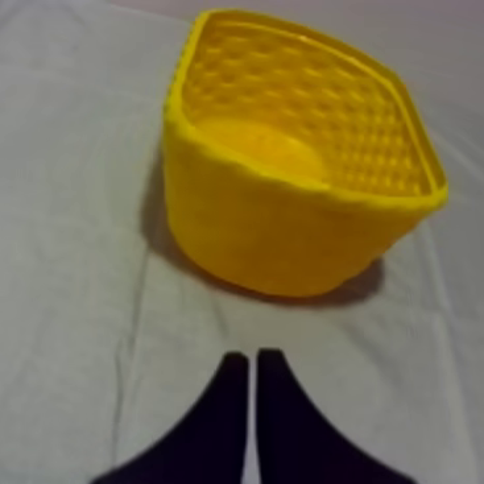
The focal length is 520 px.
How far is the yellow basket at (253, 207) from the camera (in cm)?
27.7
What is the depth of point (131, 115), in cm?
40.3
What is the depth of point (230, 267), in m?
0.300
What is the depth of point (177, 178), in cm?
26.9
